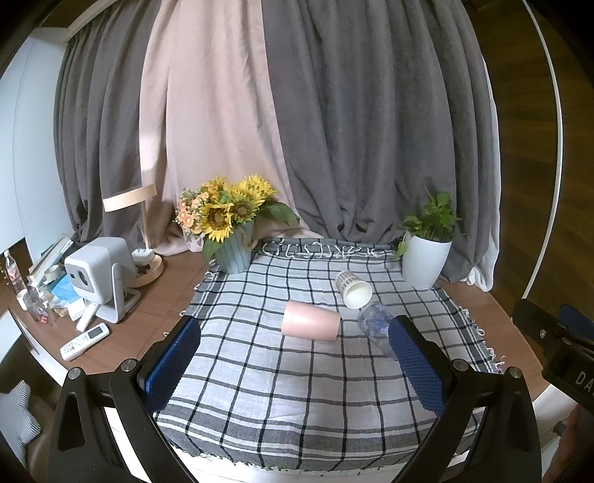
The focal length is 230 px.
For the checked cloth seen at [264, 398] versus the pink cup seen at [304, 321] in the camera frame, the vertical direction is down.
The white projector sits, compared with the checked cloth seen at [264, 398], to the left in the photo.
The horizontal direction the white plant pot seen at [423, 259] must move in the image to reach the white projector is left.
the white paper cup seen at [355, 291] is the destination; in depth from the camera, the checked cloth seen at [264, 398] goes farther
